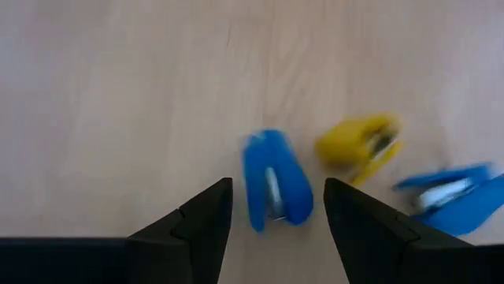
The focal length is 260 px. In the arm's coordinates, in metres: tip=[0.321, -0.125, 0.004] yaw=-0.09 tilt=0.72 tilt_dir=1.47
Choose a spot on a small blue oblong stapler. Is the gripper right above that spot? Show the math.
Small blue oblong stapler: pixel (272, 181)
Spot straight below the gripper: (277, 189)
Error right in the picture ≈ -0.002 m
Error up in the picture ≈ 0.002 m
Picture right, in the arm's axes = (cos(yaw), sin(yaw)) = (cos(-0.09), sin(-0.09)) = (0.996, -0.090)
Picture up, in the arm's axes = (-sin(yaw), cos(yaw)) = (0.090, 0.996)
Move = error right × picture right + error up × picture up = -0.002 × (0.996, -0.090) + 0.002 × (0.090, 0.996) = (-0.002, 0.002) m
New position = tip + move = (0.321, -0.125) + (-0.002, 0.002) = (0.319, -0.123) m
Length of the move = √((-0.002)² + 0.002²) = 0.003 m
Lined up (within 0.02 m)? 0.003 < 0.02, so yes
